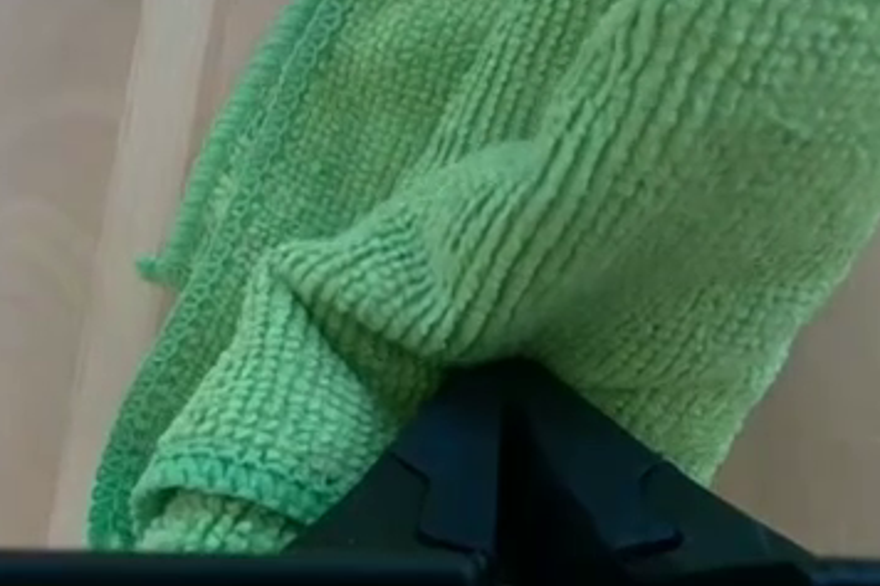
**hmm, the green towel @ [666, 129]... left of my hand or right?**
right

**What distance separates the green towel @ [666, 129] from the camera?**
roughly 8.0 cm

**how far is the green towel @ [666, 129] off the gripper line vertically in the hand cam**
up: 4.0 cm

